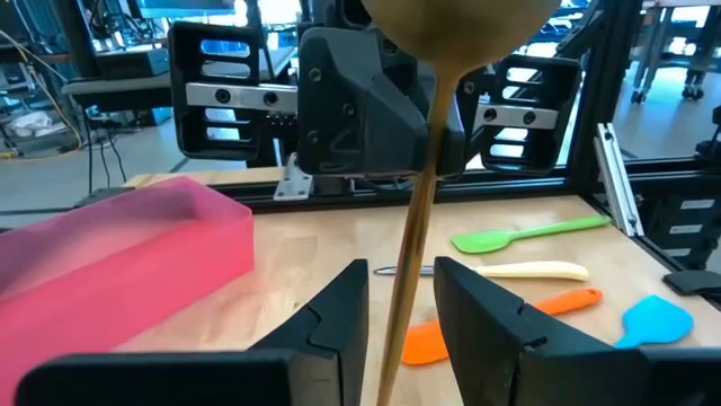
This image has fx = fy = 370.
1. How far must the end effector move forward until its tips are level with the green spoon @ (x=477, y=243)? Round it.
around 12 in
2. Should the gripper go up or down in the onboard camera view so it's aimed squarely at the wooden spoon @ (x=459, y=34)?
up
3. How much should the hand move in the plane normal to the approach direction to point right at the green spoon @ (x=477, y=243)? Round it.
right: 5 in, down: 5 in
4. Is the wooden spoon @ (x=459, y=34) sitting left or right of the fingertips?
right
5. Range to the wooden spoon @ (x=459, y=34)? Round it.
around 3 in
